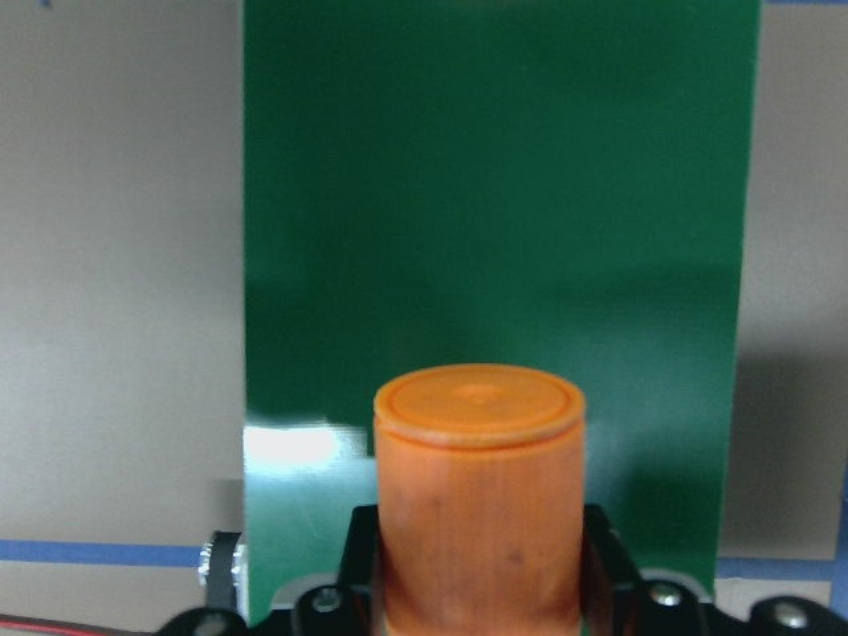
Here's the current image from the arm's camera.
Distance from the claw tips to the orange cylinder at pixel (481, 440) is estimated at 5.4 cm.
